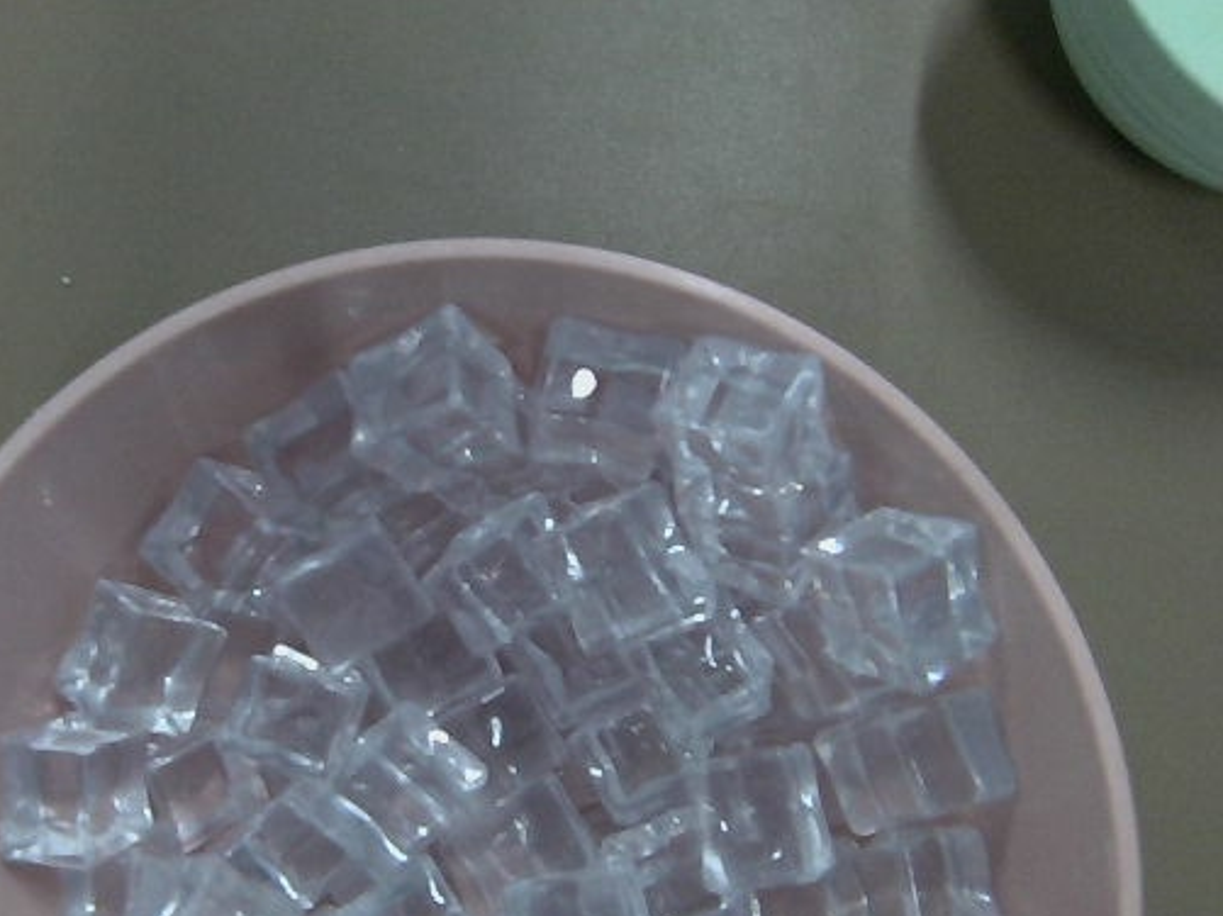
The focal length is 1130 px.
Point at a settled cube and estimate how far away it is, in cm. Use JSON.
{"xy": [140, 663], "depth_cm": 21.4}
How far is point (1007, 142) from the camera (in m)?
0.285
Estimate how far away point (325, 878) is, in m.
0.210
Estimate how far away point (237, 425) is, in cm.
20.8
